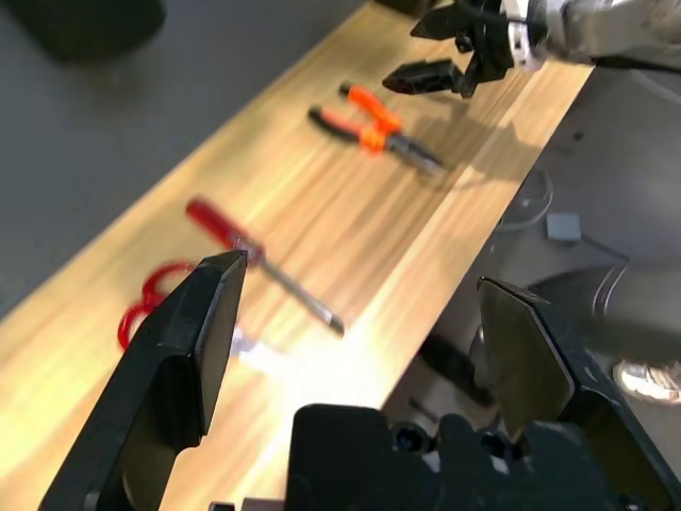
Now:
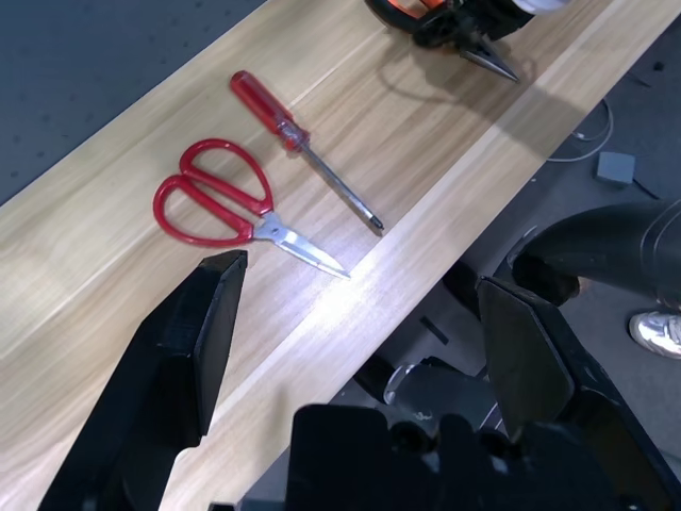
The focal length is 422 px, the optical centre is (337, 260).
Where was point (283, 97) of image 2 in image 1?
[237, 215]
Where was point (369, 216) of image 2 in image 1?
[329, 316]
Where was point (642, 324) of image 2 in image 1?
[624, 373]
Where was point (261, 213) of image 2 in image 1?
hidden
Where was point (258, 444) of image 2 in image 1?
out of view
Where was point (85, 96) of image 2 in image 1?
[45, 240]
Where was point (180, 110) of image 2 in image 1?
[139, 239]
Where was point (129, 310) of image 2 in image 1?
hidden
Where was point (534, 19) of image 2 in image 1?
[454, 119]
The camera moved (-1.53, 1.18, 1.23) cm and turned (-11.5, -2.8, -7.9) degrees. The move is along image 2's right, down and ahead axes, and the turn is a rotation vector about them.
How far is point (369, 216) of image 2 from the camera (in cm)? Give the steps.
Same point in image 1: (329, 316)
Lens distortion: small
Corrected for the turn = (329, 316) rotated by (11.5, 2.8, 7.9) degrees = (348, 231)
Parallax in x = 348 − 369 = -21 px
Pixels from centre = 348 − 337 = 11 px
Depth = (focal length × move right − pixels from centre × move ahead) ÷ parallax = (422 × (-1.53) − 11 × 1.23) ÷ (-21) = (-645.66 − 13.53) ÷ (-21) = -659.19 ÷ (-21) = 31.4 cm
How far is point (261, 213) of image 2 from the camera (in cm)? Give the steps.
Same point in image 1: hidden, so can't triangulate
Depth by eye ≈ 32.7 cm
